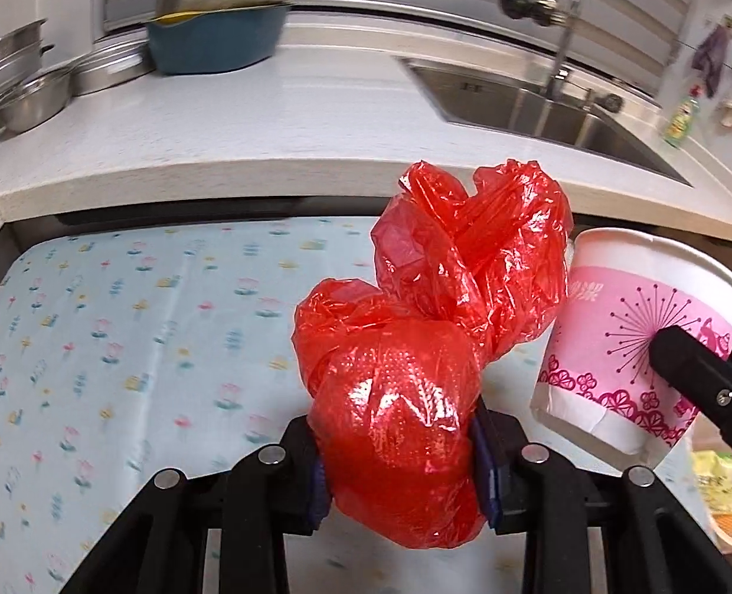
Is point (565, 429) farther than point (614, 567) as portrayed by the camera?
Yes

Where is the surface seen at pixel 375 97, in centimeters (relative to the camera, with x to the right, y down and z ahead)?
(0.8, -26.9, 43.8)

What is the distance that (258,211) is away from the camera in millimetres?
340

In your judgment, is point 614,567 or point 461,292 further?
point 461,292

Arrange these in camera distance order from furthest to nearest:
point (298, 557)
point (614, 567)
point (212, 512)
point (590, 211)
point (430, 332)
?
point (590, 211) > point (298, 557) > point (430, 332) > point (212, 512) > point (614, 567)

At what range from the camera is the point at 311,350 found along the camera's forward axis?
10.1cm

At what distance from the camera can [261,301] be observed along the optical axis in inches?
10.97

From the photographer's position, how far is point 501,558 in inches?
6.37

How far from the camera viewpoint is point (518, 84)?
2.358ft

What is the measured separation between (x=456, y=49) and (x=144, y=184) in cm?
75.5

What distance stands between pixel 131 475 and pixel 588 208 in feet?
1.69

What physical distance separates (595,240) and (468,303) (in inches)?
3.19

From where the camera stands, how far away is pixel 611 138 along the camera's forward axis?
0.67 m

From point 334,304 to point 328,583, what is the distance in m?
0.16

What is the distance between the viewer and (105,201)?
0.29m

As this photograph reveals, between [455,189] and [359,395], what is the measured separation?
8.3 cm

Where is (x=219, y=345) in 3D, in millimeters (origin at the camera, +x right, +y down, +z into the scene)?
(-107, 35, 247)

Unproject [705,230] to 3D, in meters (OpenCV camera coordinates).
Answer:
(0.610, -0.120, 0.434)

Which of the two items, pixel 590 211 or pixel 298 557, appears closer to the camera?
pixel 298 557

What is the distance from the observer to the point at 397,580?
0.15 metres

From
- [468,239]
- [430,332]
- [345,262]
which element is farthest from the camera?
[345,262]

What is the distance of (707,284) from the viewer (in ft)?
0.30

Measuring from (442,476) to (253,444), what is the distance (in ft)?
0.52
